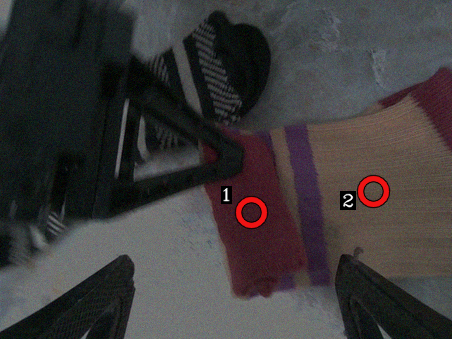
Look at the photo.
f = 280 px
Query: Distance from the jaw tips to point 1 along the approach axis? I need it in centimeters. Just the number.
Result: 4.5
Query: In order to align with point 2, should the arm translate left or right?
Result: right
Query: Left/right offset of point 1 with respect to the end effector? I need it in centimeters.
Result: right: 0.9
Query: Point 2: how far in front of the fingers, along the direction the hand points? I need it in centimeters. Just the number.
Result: 5.6
